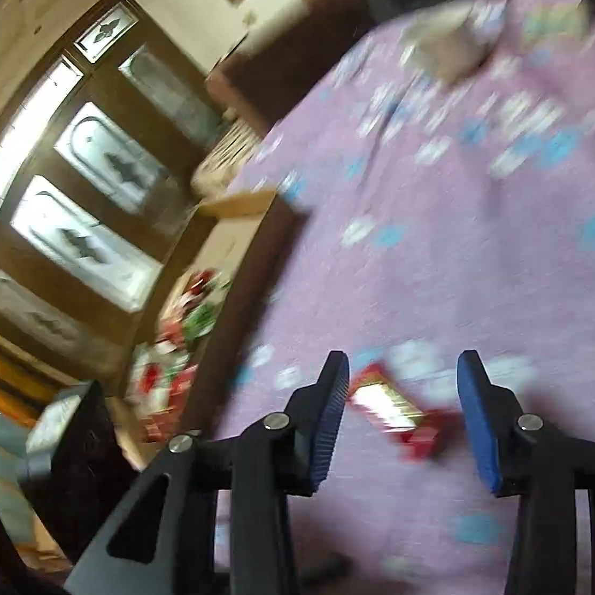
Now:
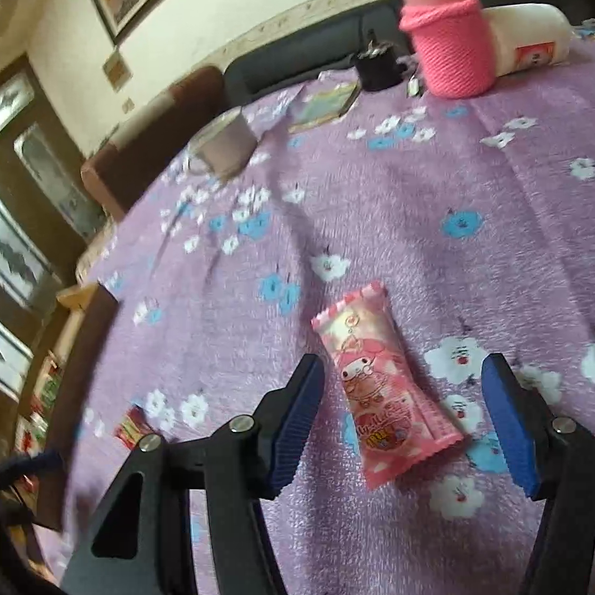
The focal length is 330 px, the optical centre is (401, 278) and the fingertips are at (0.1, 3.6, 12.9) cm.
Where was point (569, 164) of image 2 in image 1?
out of view
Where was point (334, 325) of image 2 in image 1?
out of view
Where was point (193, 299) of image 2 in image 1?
[464, 222]
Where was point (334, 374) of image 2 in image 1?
out of view
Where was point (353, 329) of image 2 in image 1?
out of view
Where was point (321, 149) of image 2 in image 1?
[584, 73]
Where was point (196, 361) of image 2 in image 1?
[495, 309]
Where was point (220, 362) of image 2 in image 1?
[542, 318]
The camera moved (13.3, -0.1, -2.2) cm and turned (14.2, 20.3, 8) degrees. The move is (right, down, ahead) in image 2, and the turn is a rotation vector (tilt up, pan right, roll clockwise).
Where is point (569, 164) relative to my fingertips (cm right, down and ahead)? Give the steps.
Same point in image 1: out of view, so can't triangulate
Estimated depth: about 18.9 cm
Right of the camera: about 11.2 cm
Down from the camera: about -7.6 cm
Offset = (right, down, depth) - fingertips = (11.2, -7.6, 18.9) - (0.1, 3.6, 12.9) = (11.1, -11.2, 6.0) cm
Between the fingers? no
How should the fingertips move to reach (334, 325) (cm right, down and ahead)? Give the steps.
Same point in image 1: out of view, so can't triangulate
Estimated depth: about 15.3 cm
Right of the camera = (x - centre x) * depth / focal length = (334 - 401) * 15.3 / 330 = -3.1 cm
Down from the camera = (y - centre y) * depth / focal length = (325 - 278) * 15.3 / 330 = 2.2 cm
Offset = (right, down, depth) - fingertips = (-3.1, 2.2, 15.3) - (0.1, 3.6, 12.9) = (-3.2, -1.4, 2.4) cm
Between the fingers? no
